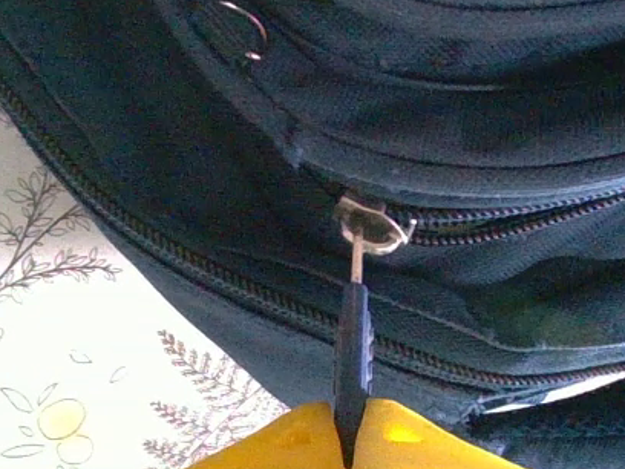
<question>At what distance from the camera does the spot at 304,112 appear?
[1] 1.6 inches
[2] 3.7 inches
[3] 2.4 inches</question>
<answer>[2]</answer>
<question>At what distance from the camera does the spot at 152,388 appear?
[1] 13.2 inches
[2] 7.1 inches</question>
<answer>[2]</answer>
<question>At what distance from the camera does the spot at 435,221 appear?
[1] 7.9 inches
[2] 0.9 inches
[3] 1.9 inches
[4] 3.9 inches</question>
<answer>[4]</answer>
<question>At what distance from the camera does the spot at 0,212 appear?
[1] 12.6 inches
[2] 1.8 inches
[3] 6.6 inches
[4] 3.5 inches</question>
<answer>[3]</answer>
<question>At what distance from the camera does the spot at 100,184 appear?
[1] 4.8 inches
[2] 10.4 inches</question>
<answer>[1]</answer>
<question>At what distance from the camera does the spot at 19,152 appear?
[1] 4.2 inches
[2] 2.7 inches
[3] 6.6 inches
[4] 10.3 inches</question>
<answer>[3]</answer>
